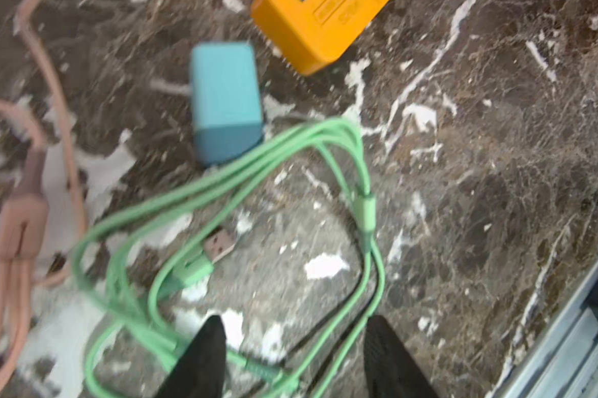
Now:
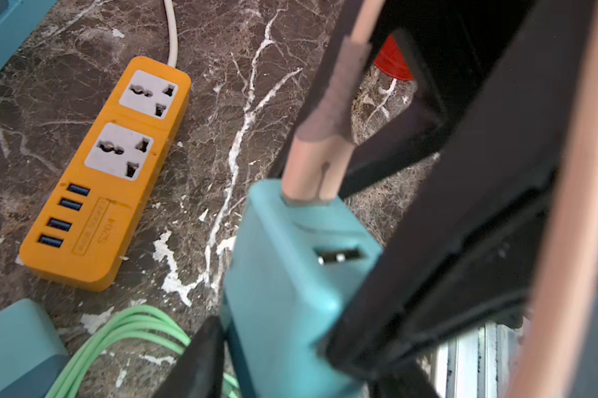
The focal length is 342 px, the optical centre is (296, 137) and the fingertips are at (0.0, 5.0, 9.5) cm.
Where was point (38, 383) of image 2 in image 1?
[239, 140]
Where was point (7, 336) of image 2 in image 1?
[228, 72]
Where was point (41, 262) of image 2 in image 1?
[285, 6]
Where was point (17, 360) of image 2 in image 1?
[231, 104]
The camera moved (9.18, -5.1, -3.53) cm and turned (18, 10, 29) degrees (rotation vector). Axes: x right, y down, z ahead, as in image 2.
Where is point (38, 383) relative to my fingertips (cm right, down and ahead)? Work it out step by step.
Same point in image 1: (239, 140)
Lens distortion: small
Corrected for the turn = (239, 140) rotated by (-18, -10, -29) degrees = (210, 297)
Shift in x = 210 - 38 = 172 px
Pixels from centre = 210 - 296 = -86 px
Depth = (focal length × move right - pixels from centre × move ahead) / shift = (342 × 9.18 - (-86) × (-3.53)) / 172 = (3139.56 - 303.58) / 172 = 2835.98 / 172 = 16.5 cm
Right of the camera ≈ -12.5 cm
Down from the camera ≈ 11.1 cm
From the fingertips = (right, down, depth) - fingertips = (-12.5, 11.1, 16.5) - (0.0, 5.0, 9.5) = (-12.5, 6.1, 7.0) cm
Is that point where the fingertips would close? no
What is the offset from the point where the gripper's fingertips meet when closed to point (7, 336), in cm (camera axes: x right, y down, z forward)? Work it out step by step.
Same point in image 1: (228, 72)
Lens distortion: small
Corrected for the turn = (228, 72) rotated by (-18, -10, -29) degrees = (167, 235)
Shift in x = 167 - 7 = 160 px
Pixels from centre = 167 - 296 = -129 px
Depth = (focal length × move right - pixels from centre × move ahead) / shift = (342 × 9.18 - (-129) × (-3.53)) / 160 = (3139.56 - 455.37) / 160 = 2684.19 / 160 = 16.8 cm
Right of the camera ≈ -14.2 cm
Down from the camera ≈ 9.2 cm
From the fingertips = (right, down, depth) - fingertips = (-14.2, 9.2, 16.8) - (0.0, 5.0, 9.5) = (-14.2, 4.2, 7.3) cm
Is that point where the fingertips would close? no
